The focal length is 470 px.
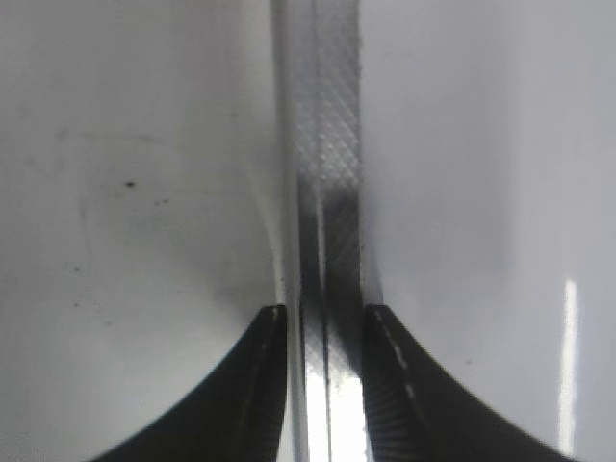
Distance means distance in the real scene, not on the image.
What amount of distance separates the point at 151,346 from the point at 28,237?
0.041 m

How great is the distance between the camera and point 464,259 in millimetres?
132

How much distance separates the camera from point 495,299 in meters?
0.136

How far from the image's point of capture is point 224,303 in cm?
12.7

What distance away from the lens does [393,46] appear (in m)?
0.118

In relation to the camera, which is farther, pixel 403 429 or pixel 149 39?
pixel 149 39

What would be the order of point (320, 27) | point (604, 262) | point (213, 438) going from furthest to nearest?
1. point (604, 262)
2. point (320, 27)
3. point (213, 438)

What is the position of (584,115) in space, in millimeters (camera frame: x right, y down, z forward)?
(75, -27, 129)

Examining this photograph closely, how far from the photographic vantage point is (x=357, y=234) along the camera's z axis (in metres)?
0.122

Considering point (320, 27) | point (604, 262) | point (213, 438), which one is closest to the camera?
point (213, 438)

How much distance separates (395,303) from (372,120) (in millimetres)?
51

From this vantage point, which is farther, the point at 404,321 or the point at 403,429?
the point at 404,321

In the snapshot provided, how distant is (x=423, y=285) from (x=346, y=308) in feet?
0.079

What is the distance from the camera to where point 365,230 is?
0.411 feet

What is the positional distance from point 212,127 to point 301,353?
0.063 metres

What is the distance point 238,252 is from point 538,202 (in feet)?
0.274

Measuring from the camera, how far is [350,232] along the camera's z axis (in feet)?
0.399

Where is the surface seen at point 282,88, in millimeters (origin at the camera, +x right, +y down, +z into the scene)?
(-6, -32, 117)

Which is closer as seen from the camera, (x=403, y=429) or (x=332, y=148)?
(x=403, y=429)

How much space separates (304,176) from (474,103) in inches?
1.92

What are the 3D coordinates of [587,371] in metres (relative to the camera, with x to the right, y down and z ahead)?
(0.085, 0.047, 0.145)

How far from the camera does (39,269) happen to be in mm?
120

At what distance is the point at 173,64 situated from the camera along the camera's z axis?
11.5cm
